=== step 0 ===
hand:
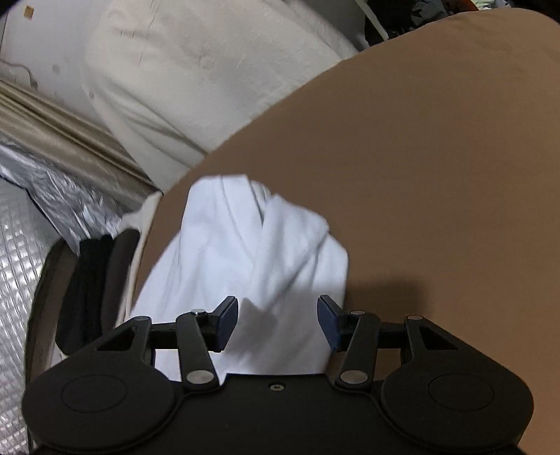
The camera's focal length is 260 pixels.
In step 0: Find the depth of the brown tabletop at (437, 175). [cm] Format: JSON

{"answer_cm": 18.1}

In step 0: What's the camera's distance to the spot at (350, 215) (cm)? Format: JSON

{"answer_cm": 22.7}

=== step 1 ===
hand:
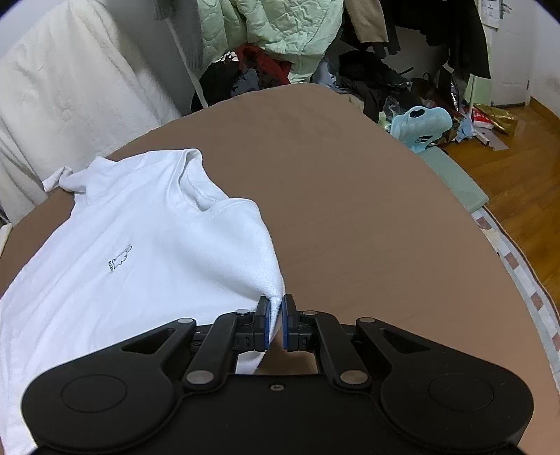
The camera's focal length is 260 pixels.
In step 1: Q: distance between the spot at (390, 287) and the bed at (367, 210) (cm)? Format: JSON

{"answer_cm": 9.2}

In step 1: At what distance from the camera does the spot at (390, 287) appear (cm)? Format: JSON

{"answer_cm": 21.6}

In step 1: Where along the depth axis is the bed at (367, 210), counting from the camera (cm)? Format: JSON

{"answer_cm": 26.9}

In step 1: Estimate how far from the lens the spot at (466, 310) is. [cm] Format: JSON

{"answer_cm": 18.3}

